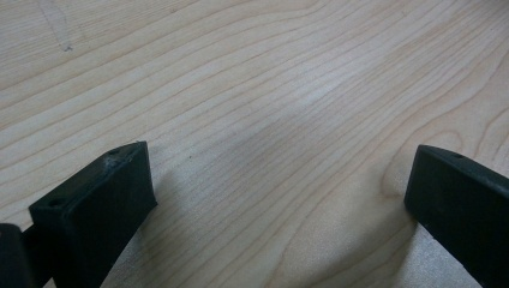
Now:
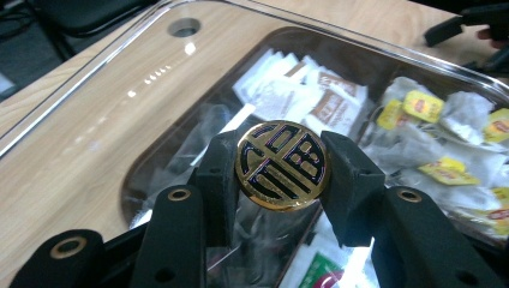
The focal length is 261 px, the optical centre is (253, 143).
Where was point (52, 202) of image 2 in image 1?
out of view
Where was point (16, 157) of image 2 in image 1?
out of view
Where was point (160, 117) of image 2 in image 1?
out of view
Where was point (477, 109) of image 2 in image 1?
out of view
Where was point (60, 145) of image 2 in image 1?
out of view
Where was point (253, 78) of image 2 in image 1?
out of view
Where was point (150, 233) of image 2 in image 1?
on the gripper
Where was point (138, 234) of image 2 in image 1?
on the gripper
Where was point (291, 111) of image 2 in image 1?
out of view
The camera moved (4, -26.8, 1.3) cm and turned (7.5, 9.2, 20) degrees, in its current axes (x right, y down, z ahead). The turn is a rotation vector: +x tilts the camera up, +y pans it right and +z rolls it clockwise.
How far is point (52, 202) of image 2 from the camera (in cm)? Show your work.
In image 1: out of view, so can't triangulate
Depth ≈ 23.9 cm
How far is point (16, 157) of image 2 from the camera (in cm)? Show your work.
In image 1: out of view, so can't triangulate
Depth ≈ 26.6 cm
